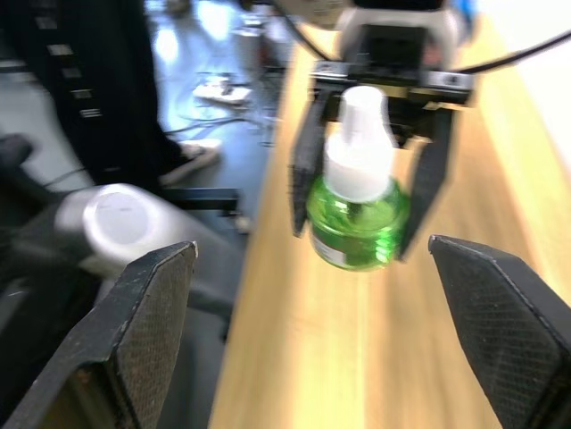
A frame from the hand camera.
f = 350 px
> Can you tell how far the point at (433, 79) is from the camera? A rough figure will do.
6 in
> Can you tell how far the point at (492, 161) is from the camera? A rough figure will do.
13 in
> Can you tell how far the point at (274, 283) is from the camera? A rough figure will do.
11 in
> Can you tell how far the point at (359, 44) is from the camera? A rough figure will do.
7 in
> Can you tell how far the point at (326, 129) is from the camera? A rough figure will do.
7 in
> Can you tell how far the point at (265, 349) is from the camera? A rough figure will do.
10 in
